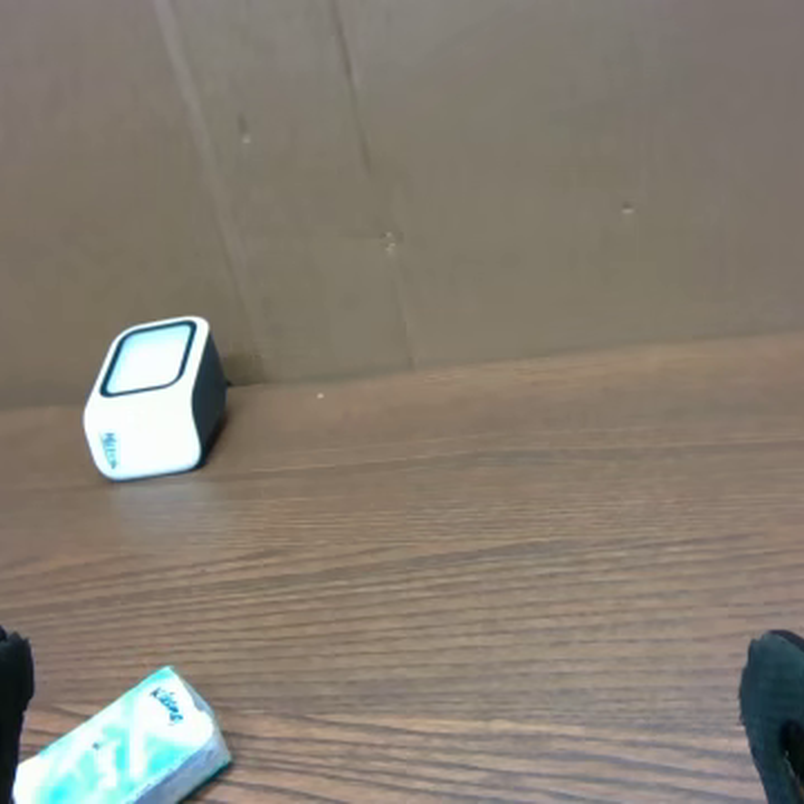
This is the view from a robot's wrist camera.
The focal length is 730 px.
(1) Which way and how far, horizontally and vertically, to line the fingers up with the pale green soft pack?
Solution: left by 4.1 in, down by 7.1 in
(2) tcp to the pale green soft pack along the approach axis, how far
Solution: 5.3 in
